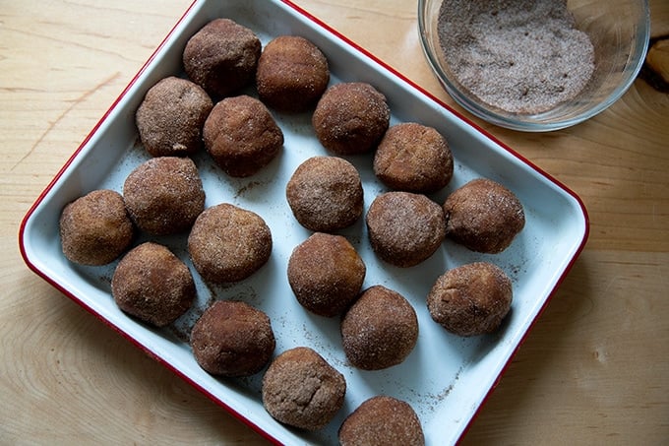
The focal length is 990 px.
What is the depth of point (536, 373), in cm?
51.6
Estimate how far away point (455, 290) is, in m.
0.493
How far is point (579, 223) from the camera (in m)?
0.503
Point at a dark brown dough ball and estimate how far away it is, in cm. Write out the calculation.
Position in the image: (470, 298)
Edge pixels: (430, 311), (511, 286)
Size in pixels = √((511 - 430)² + (311 - 286)²) = 85 px
True size ≈ 4.2 cm
Depth = focal length × true size / size in pixels = 990 × 4.2 / 85 = 48.9 cm
